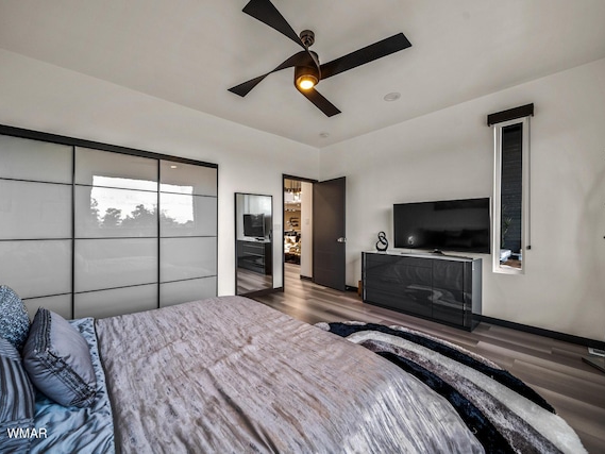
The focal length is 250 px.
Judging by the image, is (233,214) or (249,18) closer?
(249,18)

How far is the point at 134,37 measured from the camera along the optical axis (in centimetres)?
221

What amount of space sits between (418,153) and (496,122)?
98cm

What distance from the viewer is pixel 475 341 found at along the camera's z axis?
2.69m

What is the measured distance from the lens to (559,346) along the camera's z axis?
2601 mm

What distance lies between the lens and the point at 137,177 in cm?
308

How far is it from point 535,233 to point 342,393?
3218mm

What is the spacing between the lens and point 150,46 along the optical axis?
2313 mm

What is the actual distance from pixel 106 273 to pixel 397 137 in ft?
14.7

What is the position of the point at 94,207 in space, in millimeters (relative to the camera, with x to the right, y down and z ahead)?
(-2336, -214, 2792)

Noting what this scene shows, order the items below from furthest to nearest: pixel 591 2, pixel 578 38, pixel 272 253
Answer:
pixel 272 253 > pixel 578 38 > pixel 591 2

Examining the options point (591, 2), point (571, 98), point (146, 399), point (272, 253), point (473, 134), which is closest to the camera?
point (146, 399)

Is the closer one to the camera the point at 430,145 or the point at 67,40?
the point at 67,40

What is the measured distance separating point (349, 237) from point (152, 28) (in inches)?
156

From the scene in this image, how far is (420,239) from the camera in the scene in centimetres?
372

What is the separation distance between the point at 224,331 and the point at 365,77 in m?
2.87

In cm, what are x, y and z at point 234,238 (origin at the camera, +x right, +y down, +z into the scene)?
(-108, 19, 398)

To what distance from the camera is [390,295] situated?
3.71 metres

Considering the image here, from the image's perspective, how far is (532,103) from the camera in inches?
114

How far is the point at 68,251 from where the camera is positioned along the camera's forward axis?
104 inches

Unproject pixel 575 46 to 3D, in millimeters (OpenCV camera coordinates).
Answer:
(2542, -1680, 2339)

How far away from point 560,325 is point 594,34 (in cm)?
283

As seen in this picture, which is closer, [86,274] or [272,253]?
[86,274]
